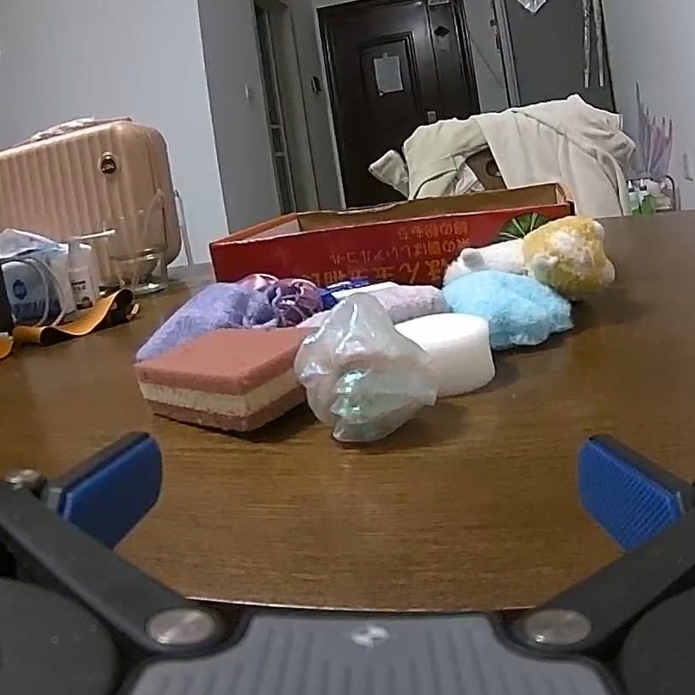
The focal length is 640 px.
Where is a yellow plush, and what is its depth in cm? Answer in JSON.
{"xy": [564, 255], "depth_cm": 40.0}
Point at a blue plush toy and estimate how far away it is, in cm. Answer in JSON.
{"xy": [521, 310], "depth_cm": 38.4}
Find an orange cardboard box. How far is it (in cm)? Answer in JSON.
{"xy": [406, 244], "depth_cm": 53.4}
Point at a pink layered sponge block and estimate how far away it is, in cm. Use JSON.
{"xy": [229, 380], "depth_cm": 30.5}
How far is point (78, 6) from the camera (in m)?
2.96
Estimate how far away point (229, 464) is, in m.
0.29
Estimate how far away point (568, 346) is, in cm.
38.1
